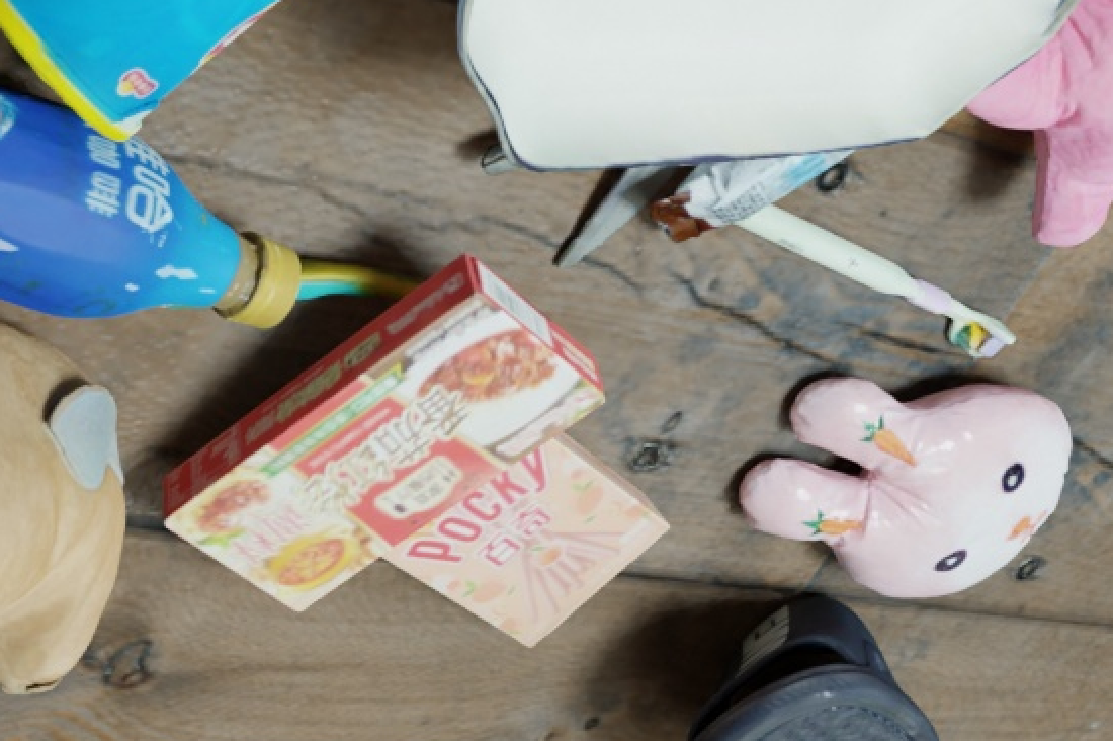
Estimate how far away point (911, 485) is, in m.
0.82
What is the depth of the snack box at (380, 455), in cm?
67.4
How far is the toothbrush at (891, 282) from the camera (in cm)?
76.9
